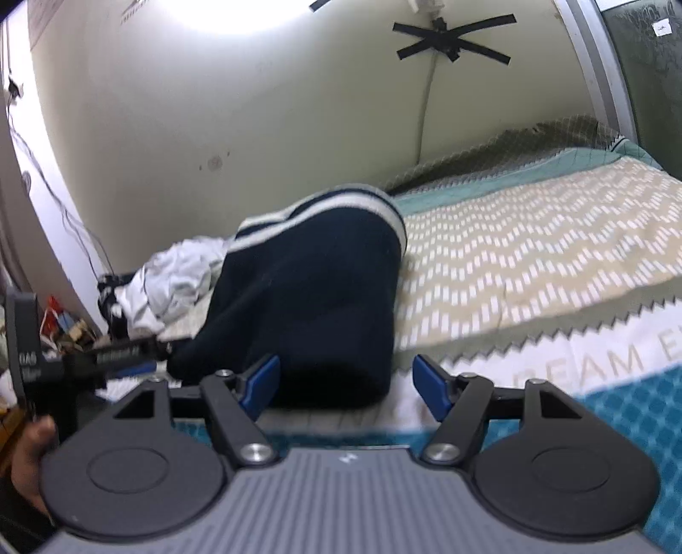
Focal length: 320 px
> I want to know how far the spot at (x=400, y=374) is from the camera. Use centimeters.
18.3 cm
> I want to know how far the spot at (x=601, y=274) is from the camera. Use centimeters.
16.3 cm
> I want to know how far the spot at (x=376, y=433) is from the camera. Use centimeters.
15.5 cm
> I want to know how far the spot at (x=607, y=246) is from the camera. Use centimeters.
18.0 cm
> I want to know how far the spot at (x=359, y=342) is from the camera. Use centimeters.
16.0 cm
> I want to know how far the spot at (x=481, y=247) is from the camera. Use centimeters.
26.3 cm
